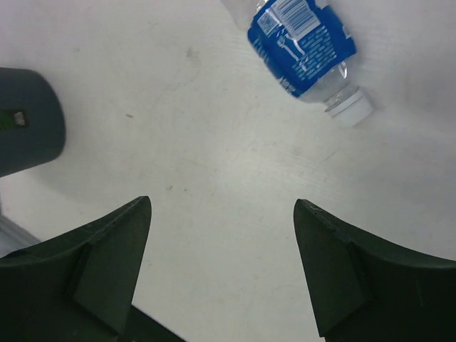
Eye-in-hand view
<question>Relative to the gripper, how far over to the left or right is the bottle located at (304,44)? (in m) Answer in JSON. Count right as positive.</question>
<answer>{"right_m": 0.059}</answer>
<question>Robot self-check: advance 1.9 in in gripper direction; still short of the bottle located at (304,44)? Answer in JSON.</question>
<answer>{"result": true}</answer>
